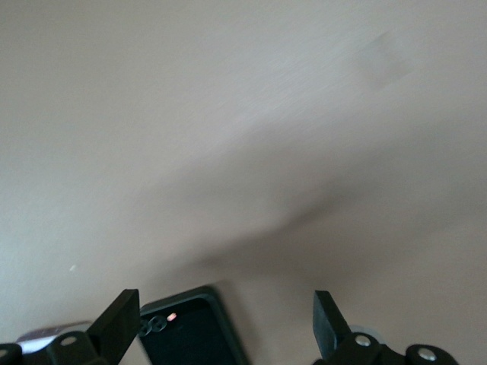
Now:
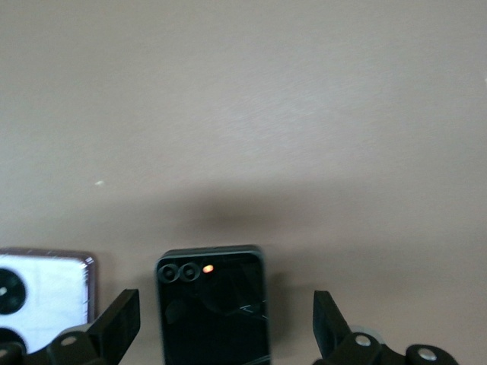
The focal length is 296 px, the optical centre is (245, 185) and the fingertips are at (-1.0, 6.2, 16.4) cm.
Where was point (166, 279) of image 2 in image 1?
[143, 333]
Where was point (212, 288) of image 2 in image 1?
[179, 331]
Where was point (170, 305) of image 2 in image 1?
[153, 351]
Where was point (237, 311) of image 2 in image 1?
[205, 344]
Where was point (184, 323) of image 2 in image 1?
[168, 362]
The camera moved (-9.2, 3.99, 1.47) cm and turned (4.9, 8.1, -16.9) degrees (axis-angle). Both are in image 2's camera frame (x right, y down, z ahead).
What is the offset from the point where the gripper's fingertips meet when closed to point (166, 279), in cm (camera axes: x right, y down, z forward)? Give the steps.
In image 1: (143, 333)
Lens distortion: small
Corrected for the turn = (143, 333) rotated by (-4.9, -8.1, 16.9) degrees = (39, 331)
Shift in x = 39 - 166 = -127 px
Pixels from centre = 39 - 245 = -206 px
Depth = (focal length · move right - pixels from centre · move ahead) / shift = (296 · (-9.2) - (-206) · 1.47) / (-127) = (-2723.2 - (-302.82)) / (-127) = -2420.38 / (-127) = 19.1 cm
Right of the camera = (x - centre x) · depth / focal length = (166 - 245) · 19.1 / 296 = -5.1 cm
Down from the camera = (y - centre y) · depth / focal length = (279 - 185) · 19.1 / 296 = 6.1 cm
Offset = (right, down, depth) - fingertips = (-5.1, 6.1, 19.1) - (-1.0, 6.2, 16.4) = (-4.1, -0.1, 2.7) cm
Between the fingers? no
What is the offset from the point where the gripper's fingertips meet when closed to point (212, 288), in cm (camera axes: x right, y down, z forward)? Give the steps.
In image 1: (179, 331)
Lens distortion: small
Corrected for the turn = (179, 331) rotated by (-4.9, -8.1, 16.9) degrees = (81, 338)
Shift in x = 81 - 212 = -131 px
Pixels from centre = 81 - 245 = -164 px
Depth = (focal length · move right - pixels from centre · move ahead) / shift = (296 · (-9.2) - (-164) · 1.47) / (-131) = (-2723.2 - (-241.08)) / (-131) = -2482.12 / (-131) = 18.9 cm
Right of the camera = (x - centre x) · depth / focal length = (212 - 245) · 18.9 / 296 = -2.1 cm
Down from the camera = (y - centre y) · depth / focal length = (288 - 185) · 18.9 / 296 = 6.6 cm
Offset = (right, down, depth) - fingertips = (-2.1, 6.6, 18.9) - (-1.0, 6.2, 16.4) = (-1.1, 0.4, 2.5) cm
Between the fingers? no
